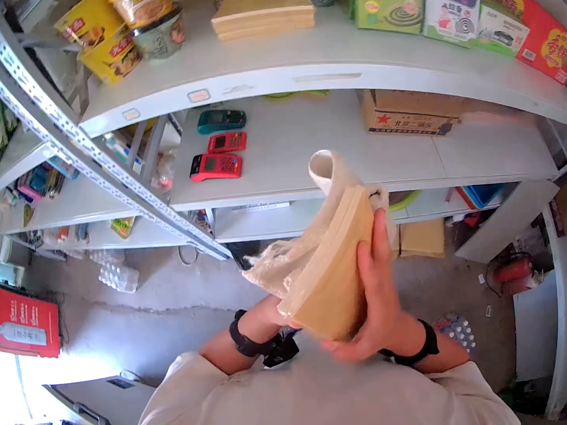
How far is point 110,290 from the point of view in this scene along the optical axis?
134.1 cm

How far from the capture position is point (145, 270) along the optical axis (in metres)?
1.454

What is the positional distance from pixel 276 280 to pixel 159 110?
1.097 ft

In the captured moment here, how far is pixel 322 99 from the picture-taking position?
807mm

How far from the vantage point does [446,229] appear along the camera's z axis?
4.451ft

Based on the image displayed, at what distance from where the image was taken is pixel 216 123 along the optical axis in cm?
76.6

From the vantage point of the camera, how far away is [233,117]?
2.531ft

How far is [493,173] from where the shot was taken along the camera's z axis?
620 mm

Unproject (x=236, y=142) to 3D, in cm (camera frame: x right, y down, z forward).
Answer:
(-15.3, -22.5, 74.9)

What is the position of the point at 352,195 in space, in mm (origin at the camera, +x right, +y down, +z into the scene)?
(60, -15, 205)

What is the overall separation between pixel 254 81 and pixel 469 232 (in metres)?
1.650

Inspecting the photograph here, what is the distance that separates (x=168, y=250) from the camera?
4.999 ft

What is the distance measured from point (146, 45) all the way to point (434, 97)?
765 millimetres

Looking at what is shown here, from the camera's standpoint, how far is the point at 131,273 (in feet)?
4.570

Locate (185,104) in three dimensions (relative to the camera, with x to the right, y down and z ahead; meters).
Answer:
(-0.161, -0.176, 0.342)
